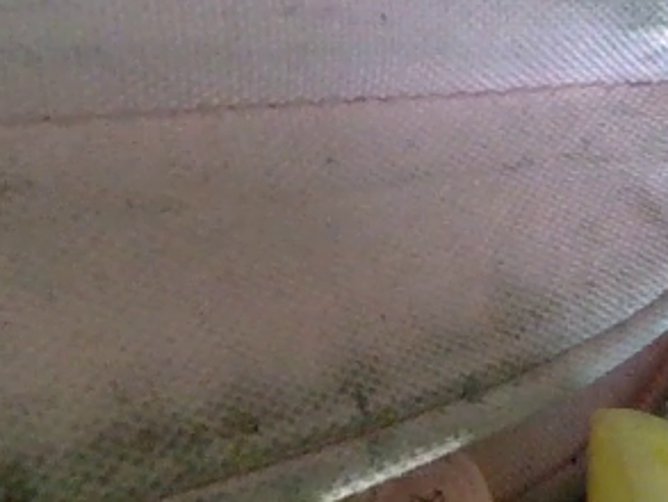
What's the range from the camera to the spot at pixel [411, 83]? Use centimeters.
About 8.0 cm from the camera.
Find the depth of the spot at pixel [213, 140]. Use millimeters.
Its depth is about 72 mm.
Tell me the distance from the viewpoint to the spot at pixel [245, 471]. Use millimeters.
I'd say 73 mm.
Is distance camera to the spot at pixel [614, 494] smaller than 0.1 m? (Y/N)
Y
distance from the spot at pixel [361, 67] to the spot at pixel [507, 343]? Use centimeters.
The distance is about 3.0 cm.
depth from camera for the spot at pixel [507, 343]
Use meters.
Approximately 0.085 m.
